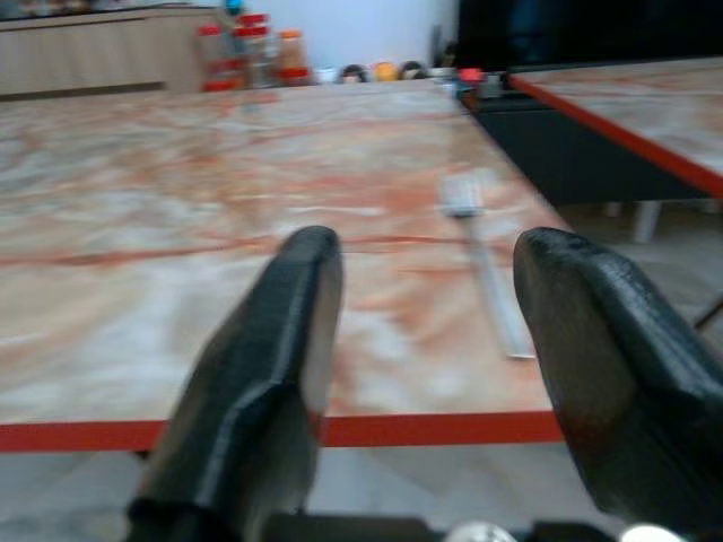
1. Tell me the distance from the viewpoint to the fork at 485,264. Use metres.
Approx. 0.295 m
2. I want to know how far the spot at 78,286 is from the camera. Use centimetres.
Approx. 29.8 cm
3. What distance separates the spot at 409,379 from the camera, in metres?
Approx. 0.204 m
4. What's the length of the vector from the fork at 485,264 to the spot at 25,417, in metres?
Approx. 0.257 m
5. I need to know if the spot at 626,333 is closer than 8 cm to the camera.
Yes
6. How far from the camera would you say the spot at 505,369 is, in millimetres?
Approx. 207 mm
